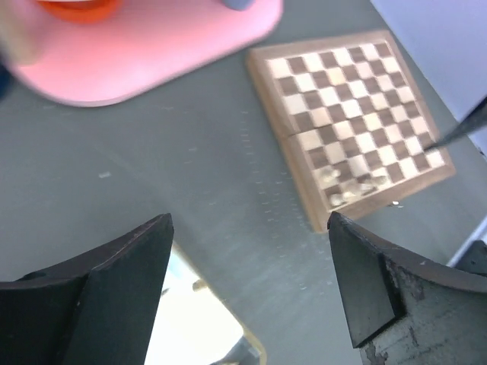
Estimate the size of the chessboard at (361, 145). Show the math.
Physical size ≈ 28.6 cm
Endpoints: (317, 40), (386, 204)
Size in the image = sqrt((386 - 317)^2 + (204 - 40)^2) = 178 px
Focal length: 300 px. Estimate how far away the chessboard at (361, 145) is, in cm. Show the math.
Depth = focal length * physical size / size in the image = 300 * 28.6 / 178 = 48.2 cm
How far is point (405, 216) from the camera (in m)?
0.484
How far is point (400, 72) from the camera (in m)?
0.523
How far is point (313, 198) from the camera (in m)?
0.412
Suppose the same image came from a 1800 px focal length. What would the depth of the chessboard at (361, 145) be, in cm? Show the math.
Depth = focal length * physical size / size in the image = 1800 * 28.6 / 178 = 289.2 cm
